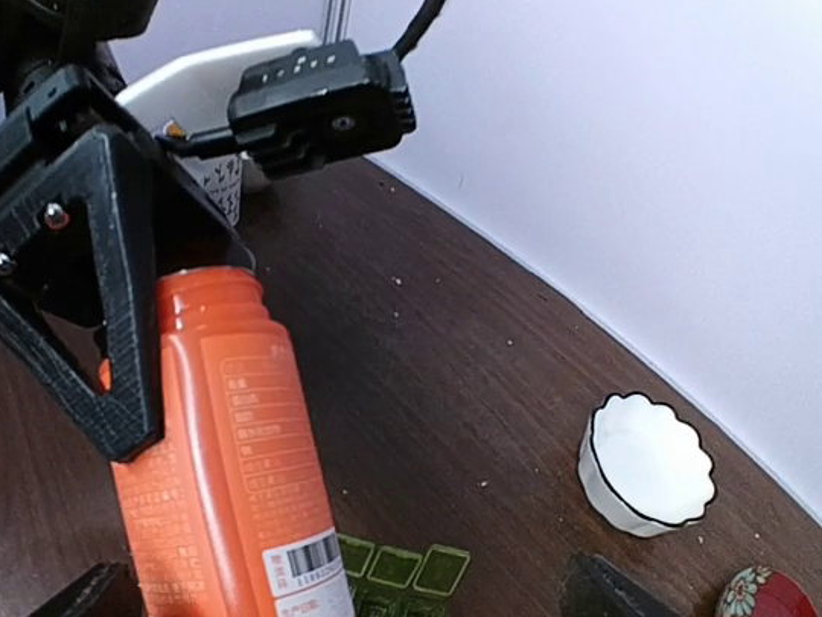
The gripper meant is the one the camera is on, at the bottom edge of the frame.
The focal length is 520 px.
the orange bottle separation from fingertips: 33 millimetres
